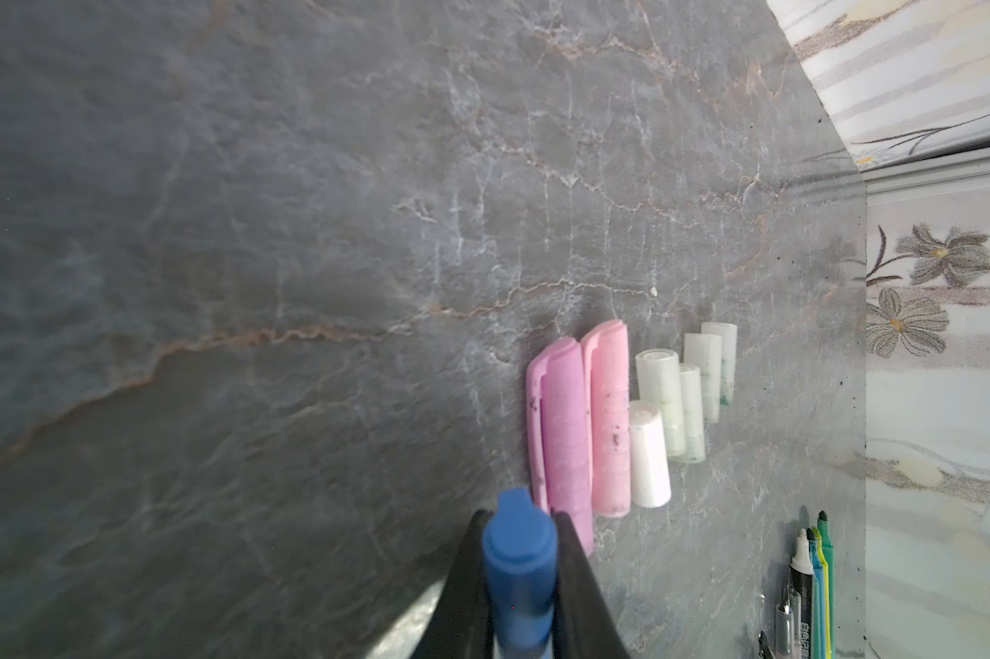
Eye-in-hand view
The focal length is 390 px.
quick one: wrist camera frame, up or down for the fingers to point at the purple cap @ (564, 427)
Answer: Up.
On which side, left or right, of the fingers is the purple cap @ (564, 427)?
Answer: Right.
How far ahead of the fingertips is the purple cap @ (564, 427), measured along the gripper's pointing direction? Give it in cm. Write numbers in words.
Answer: Two centimetres.
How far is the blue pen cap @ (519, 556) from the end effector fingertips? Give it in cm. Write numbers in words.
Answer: Three centimetres.
